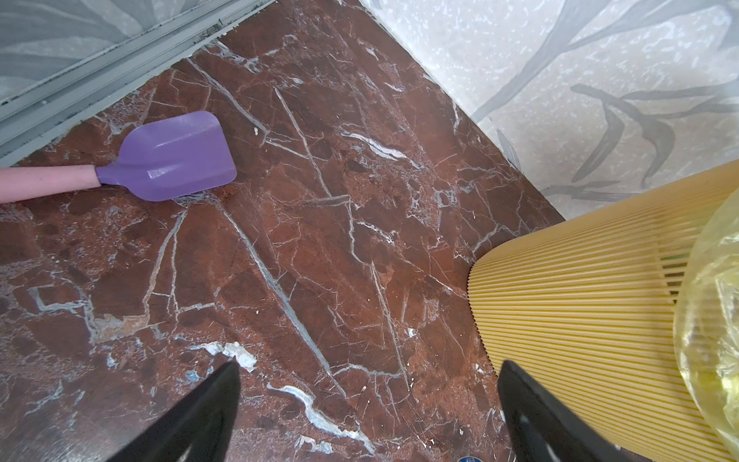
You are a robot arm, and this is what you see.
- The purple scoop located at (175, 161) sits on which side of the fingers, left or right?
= left
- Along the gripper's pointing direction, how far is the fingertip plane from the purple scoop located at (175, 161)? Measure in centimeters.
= 17.4
